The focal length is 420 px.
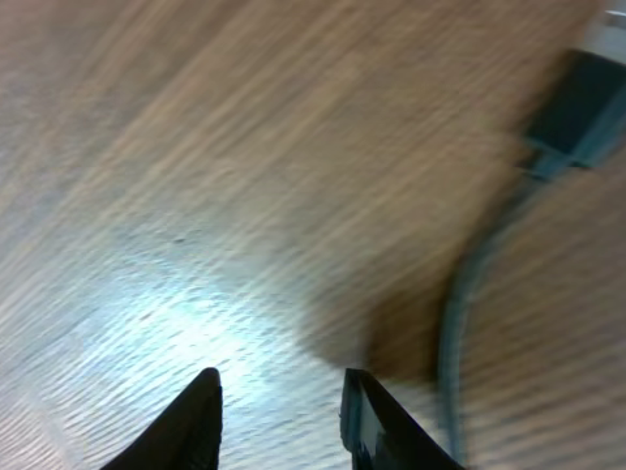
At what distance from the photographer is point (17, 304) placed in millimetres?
157

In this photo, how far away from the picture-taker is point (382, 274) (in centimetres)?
10.0

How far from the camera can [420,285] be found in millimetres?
97

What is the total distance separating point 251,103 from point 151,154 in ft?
0.119

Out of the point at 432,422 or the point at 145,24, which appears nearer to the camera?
the point at 432,422

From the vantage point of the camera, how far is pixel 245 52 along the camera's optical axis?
0.108 meters

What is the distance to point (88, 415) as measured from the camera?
0.147 meters

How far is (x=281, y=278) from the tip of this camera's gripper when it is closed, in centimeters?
2.8

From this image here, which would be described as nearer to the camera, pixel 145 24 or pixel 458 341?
pixel 458 341

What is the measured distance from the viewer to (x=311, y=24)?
100 millimetres

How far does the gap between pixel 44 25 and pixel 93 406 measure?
0.132m

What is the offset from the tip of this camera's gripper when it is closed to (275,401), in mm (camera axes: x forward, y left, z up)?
(20, 4, -11)

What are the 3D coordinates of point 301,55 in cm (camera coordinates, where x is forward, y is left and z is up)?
(10.2, 0.3, 4.3)

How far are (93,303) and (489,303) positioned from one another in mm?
122

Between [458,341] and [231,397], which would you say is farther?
[231,397]

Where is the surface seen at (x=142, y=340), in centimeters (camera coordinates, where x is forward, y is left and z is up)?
(13.2, 5.4, -3.4)

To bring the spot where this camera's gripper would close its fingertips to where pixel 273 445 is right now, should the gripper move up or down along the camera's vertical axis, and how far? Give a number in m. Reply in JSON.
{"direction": "down", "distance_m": 0.024}

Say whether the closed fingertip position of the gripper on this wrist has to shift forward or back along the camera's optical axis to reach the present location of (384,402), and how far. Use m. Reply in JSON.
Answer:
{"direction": "back", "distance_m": 0.018}

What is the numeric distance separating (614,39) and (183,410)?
10.1 cm

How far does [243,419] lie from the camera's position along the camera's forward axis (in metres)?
0.120

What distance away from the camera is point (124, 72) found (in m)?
0.124

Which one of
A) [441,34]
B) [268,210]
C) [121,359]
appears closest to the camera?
[441,34]

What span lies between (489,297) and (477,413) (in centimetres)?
2.6

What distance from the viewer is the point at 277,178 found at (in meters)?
0.108

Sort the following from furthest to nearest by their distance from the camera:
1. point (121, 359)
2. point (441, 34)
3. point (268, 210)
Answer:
point (121, 359), point (268, 210), point (441, 34)

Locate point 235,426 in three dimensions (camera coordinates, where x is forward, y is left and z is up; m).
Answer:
(0.121, 0.022, -0.055)

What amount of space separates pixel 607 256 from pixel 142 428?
138mm
